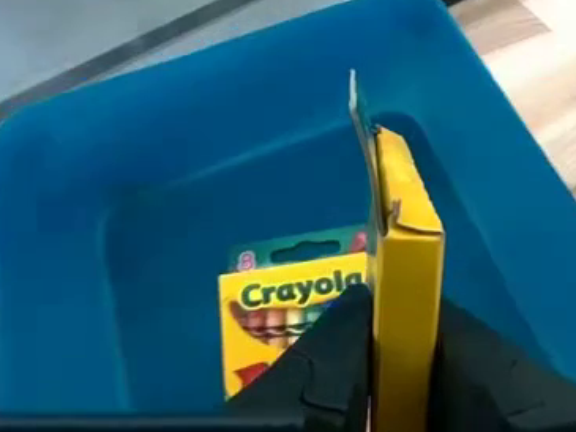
Q: Depth reading at pixel (188, 136) in centimetres?
A: Maybe 24.2 cm.
Q: For the log: distance between pixel (188, 136) and the yellow crayon box at pixel (398, 267) in centimetres?
A: My estimate is 18.4 cm.
Q: need distance pixel (224, 352) to pixel (21, 207)
Answer in centimetres.
A: They're about 9.6 cm apart.
Q: Tell me the distance from the viewpoint to pixel (224, 352). Answer in centimetres.
A: 20.4 cm or so.
